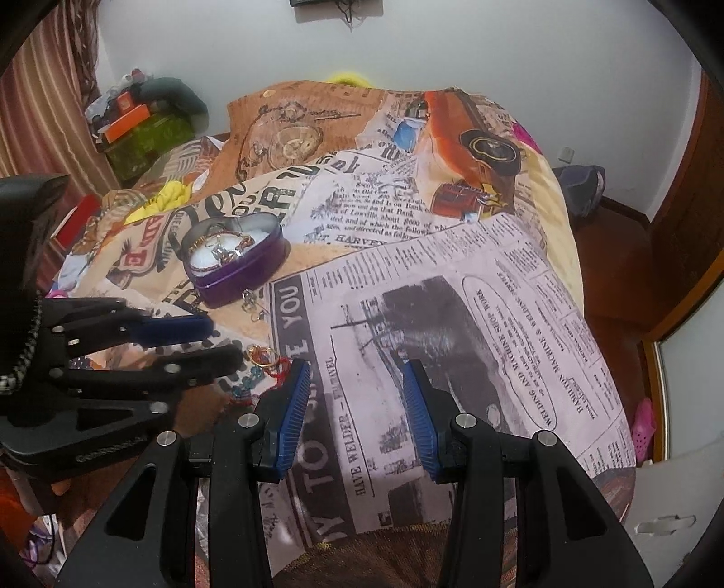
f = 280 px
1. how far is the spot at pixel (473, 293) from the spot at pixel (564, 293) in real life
89 millimetres.
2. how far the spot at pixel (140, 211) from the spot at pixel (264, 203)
481 millimetres.
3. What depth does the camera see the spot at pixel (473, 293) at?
203 millimetres.
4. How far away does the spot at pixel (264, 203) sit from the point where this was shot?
312 millimetres.
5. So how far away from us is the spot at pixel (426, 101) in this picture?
591 millimetres.
